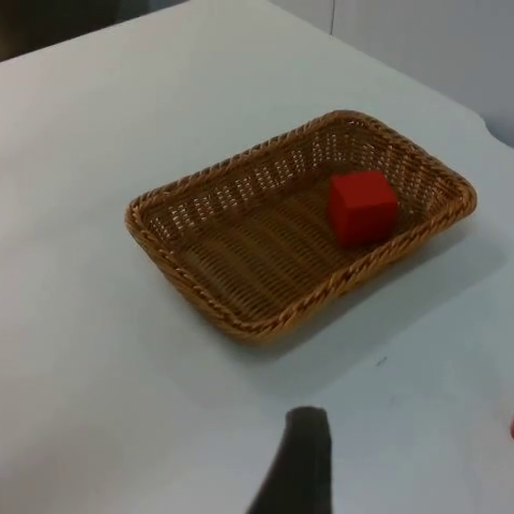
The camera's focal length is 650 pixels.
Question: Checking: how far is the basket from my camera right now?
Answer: 63.0 cm, roughly.

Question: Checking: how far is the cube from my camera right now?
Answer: 60.2 cm, roughly.

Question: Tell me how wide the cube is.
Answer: It's about 7.2 cm across.

